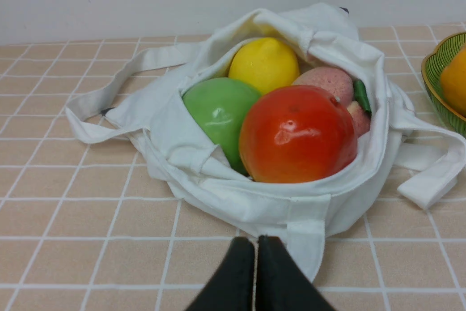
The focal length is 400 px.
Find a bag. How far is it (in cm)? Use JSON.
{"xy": [300, 213], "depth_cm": 25.6}
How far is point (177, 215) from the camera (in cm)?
31.4
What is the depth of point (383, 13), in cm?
57.3
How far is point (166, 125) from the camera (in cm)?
30.0
